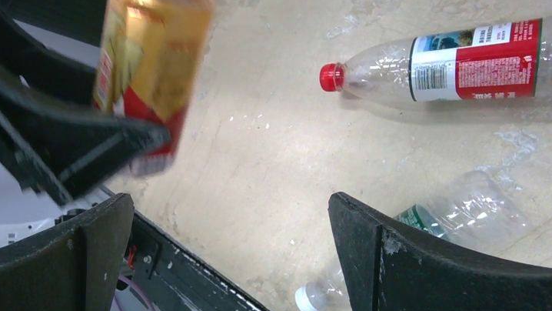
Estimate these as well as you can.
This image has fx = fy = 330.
If a line-scan sensor read this frame column by column starting from the right edge, which would it capture first, the red cap at <332, 71> or the red-and-white label at <475, 64>?
the red-and-white label

Suppose the red-and-white label at <475, 64> was accidentally set down in the red cap at <332, 71>'s spot. To return it, should it go left or right in this view?
right

